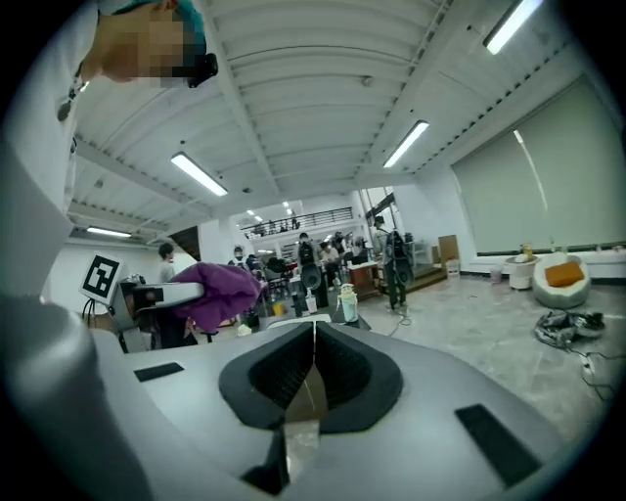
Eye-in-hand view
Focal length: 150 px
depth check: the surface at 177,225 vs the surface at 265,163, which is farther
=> surface at 177,225
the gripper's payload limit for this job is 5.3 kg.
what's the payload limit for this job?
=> the payload limit is 5.3 kg.
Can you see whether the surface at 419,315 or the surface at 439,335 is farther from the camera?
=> surface at 419,315
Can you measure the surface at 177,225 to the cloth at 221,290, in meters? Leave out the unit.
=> 4.86
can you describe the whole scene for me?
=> it's a big white indoor space with a ribbed ceiling, long strip lights and a grey floor, seen through a fisheye lens with a gripper at the bottom. several people are in the background, and someone with a blurred face is close by at the top left. there's a purple cloth on the left, and a pale round seat with an orange cushion on the right near a big covered window.
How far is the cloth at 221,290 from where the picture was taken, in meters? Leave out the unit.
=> 0.20
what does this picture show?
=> a fisheye view past a gripper's dark jaws into a bright white room with several people standing around in the background.
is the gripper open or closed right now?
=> it looks closed
